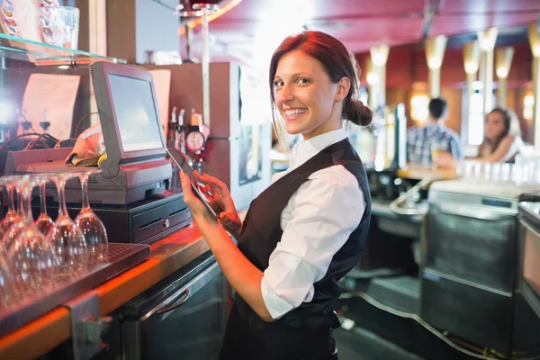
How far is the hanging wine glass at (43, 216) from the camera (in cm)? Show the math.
Edge pixels: (39, 183), (47, 232)
Real size ≈ 12.6 cm
Apparent size = sqrt((47 - 39)^2 + (232 - 183)^2) = 50 px
Focal length ≈ 490 px
Depth = focal length * real size / apparent size = 490 * 12.6 / 50 = 123.5 cm
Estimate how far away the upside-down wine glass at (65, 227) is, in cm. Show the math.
Edge pixels: (54, 175), (73, 272)
Real size ≈ 24.3 cm
Apparent size = sqrt((73 - 54)^2 + (272 - 175)^2) = 99 px
Depth = focal length * real size / apparent size = 490 * 24.3 / 99 = 120.3 cm
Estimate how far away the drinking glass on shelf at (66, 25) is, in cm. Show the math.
Edge pixels: (64, 6), (64, 47)
Real size ≈ 15.3 cm
Apparent size = 47 - 6 = 41 px
Depth = focal length * real size / apparent size = 490 * 15.3 / 41 = 182.9 cm
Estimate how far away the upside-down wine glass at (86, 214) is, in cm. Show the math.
Edge pixels: (80, 175), (105, 260)
Real size ≈ 23.5 cm
Apparent size = sqrt((105 - 80)^2 + (260 - 175)^2) = 89 px
Depth = focal length * real size / apparent size = 490 * 23.5 / 89 = 129.4 cm
